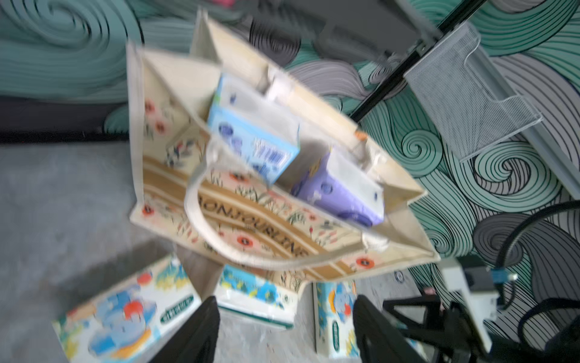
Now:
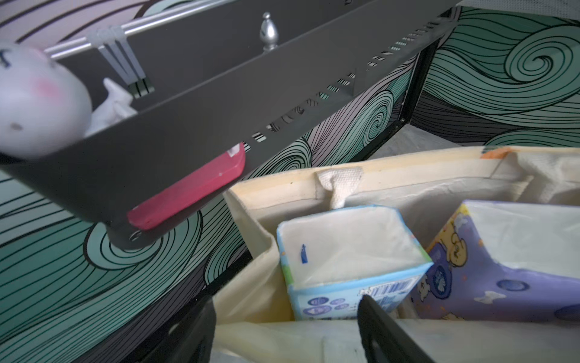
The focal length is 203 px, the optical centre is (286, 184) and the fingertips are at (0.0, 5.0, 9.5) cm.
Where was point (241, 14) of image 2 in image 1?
out of view
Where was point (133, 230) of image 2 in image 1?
out of view
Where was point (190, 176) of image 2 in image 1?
out of view
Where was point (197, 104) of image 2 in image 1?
out of view
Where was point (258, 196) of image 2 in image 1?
[221, 47]
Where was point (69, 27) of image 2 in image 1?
out of view
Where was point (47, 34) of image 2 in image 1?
out of view
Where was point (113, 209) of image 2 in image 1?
out of view
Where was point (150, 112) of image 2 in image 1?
out of view
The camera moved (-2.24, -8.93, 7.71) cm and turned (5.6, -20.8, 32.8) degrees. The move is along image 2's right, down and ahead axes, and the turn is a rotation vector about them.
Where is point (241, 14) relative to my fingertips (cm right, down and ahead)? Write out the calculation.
Same point in image 1: out of view, so can't triangulate
Depth by eye ≈ 19.6 cm
Right of the camera ≈ -4.3 cm
Down from the camera ≈ -15.5 cm
Offset = (right, down, depth) - fingertips = (-4.3, -15.5, 19.6) - (0.0, 5.0, 9.5) = (-4.3, -20.5, 10.1) cm
Between the fingers? no
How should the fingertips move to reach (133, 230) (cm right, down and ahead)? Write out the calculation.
Same point in image 1: out of view, so can't triangulate
Depth by eye ≈ 11.3 cm
Right of the camera ≈ -8.5 cm
Down from the camera ≈ 2.3 cm
Offset = (right, down, depth) - fingertips = (-8.5, 2.3, 11.3) - (0.0, 5.0, 9.5) = (-8.5, -2.7, 1.8) cm
Between the fingers? no
